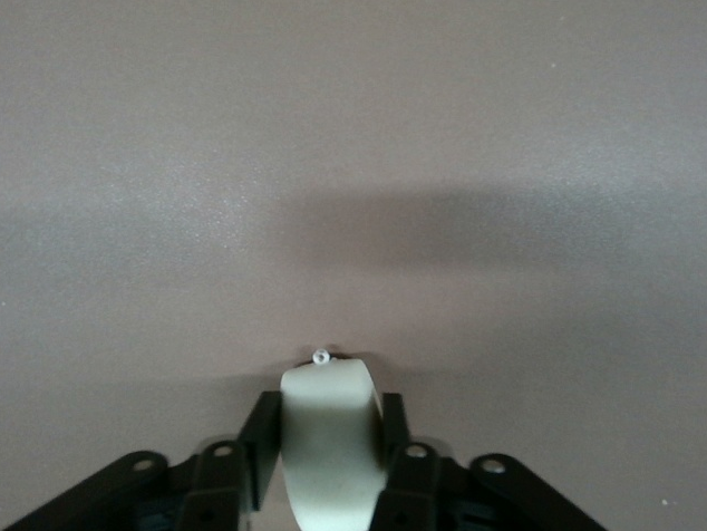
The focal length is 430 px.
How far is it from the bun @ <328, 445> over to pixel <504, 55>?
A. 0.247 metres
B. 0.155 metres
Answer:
B
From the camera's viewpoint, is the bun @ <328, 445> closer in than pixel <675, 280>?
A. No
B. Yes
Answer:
B
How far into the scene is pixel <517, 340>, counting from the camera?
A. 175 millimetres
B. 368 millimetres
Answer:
A
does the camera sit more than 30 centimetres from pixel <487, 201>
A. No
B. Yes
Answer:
A
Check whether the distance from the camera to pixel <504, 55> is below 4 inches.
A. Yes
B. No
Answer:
B
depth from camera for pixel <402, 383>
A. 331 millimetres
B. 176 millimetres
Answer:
B
